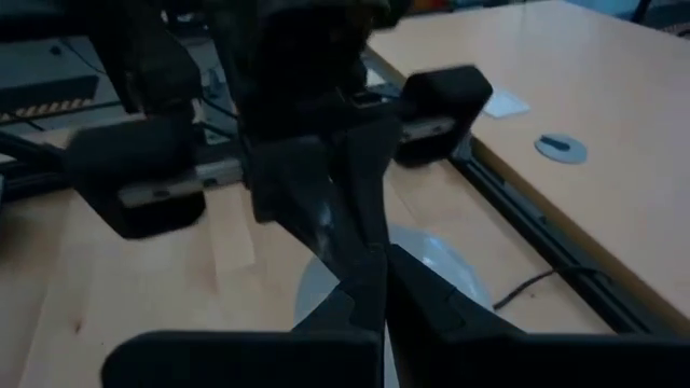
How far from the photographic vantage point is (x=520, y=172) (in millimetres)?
487

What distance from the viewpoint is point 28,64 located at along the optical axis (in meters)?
2.617

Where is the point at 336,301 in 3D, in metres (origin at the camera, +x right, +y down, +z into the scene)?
(-0.002, 0.021, 0.069)

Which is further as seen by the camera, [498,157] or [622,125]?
[622,125]

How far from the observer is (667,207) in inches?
17.02

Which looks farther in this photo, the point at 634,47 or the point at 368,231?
the point at 634,47

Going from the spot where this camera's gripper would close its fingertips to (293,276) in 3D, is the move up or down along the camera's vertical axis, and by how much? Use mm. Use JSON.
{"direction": "down", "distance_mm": 67}

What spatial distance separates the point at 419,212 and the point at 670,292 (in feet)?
0.850

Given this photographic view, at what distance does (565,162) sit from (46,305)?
2.146 feet

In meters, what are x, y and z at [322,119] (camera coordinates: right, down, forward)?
(-0.011, -0.034, 0.158)

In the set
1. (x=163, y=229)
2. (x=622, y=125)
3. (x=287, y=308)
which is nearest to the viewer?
(x=163, y=229)

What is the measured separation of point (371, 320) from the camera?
6.1 cm

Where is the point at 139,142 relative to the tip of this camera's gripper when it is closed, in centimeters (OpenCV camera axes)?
(-9.1, -3.9, 2.6)

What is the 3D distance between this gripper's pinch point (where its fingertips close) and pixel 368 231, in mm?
35

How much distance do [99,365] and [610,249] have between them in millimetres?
527

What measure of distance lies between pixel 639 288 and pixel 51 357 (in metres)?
0.572

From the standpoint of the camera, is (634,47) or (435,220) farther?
(634,47)

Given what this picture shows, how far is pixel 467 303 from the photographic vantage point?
0.068 meters

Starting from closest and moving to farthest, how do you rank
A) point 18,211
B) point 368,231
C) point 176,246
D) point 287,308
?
point 368,231
point 287,308
point 176,246
point 18,211

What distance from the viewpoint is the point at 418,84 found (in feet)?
0.599

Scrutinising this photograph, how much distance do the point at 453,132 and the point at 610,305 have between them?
0.260 metres

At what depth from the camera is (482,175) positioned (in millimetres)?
464

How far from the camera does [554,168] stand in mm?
491

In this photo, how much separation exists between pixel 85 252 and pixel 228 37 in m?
0.369

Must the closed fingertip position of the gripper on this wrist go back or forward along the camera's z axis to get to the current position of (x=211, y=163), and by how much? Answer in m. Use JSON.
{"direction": "forward", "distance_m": 0.045}

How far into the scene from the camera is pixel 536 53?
30.91 inches

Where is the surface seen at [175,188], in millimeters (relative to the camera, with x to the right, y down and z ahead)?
(-77, -3, 156)
